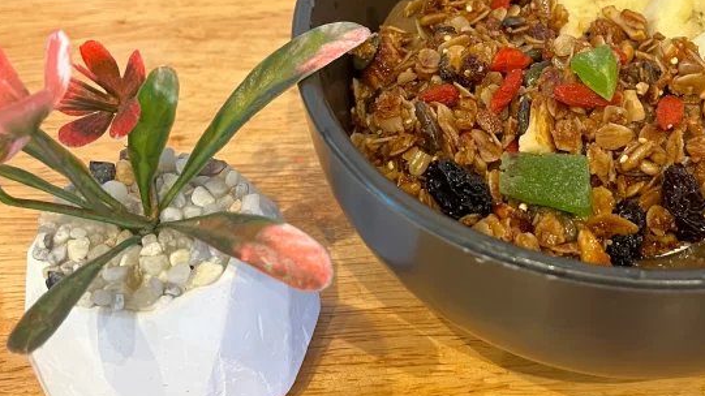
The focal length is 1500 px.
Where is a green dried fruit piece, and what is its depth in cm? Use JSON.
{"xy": [547, 183], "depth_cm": 36.9}
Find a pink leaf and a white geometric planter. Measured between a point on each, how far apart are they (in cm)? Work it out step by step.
Pink leaf: at (263, 246), depth: about 31.4 cm
White geometric planter: at (175, 361), depth: about 34.4 cm
Difference in the image plane: about 3.8 cm
Depth difference = 34.4 - 31.4 = 3.0 cm
Straight-line distance = sqrt(difference in the image plane^2 + depth difference^2) = sqrt(3.8^2 + 3.0^2) = 4.8 cm
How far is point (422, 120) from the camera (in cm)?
38.8
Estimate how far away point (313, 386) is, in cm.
38.0
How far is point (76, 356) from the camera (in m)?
0.34
